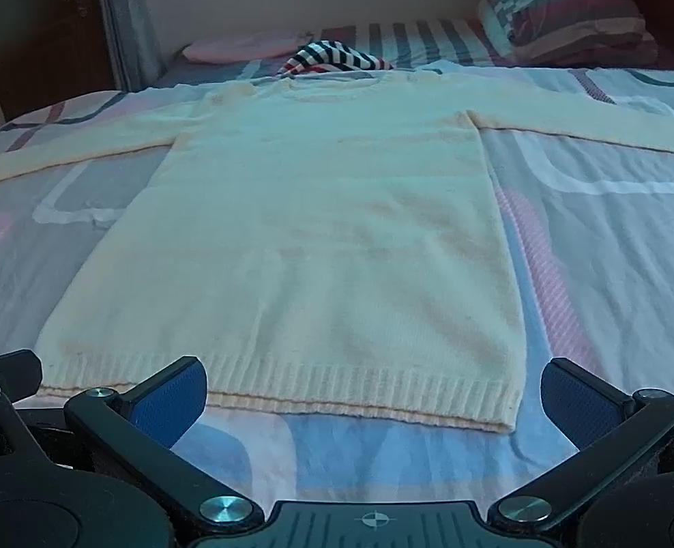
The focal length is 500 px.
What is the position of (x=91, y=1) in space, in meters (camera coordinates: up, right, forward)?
(1.264, -1.204, 1.963)

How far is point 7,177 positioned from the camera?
61.2 cm

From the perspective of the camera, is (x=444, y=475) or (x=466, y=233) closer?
(x=444, y=475)

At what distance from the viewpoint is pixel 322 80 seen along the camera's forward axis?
2.428 ft

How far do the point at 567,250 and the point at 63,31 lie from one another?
2583 millimetres

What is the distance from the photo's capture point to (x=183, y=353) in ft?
1.119

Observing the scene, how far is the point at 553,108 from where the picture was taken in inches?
22.81

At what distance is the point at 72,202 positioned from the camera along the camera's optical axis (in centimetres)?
53.8

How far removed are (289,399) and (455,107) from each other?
45.1cm

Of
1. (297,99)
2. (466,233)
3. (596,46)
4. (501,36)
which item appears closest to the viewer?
(466,233)

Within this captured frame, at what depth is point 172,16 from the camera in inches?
81.14

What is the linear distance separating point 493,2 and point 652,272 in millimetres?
1753

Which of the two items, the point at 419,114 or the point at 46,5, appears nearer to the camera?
the point at 419,114

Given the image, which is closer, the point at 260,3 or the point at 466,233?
the point at 466,233

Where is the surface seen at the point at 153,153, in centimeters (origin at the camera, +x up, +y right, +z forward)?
(15.1, -23.7, 61.0)

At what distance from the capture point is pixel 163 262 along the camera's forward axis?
42.4 centimetres

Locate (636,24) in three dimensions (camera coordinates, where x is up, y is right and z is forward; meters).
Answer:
(0.788, 0.953, 1.275)

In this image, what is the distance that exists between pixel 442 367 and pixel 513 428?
61mm

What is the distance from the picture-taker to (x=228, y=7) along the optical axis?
2.033 meters

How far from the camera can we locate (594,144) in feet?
1.673

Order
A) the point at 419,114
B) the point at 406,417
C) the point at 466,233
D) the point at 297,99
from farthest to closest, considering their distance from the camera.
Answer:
the point at 297,99
the point at 419,114
the point at 466,233
the point at 406,417

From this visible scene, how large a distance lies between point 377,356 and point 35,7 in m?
2.663

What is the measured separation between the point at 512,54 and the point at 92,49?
194.2cm
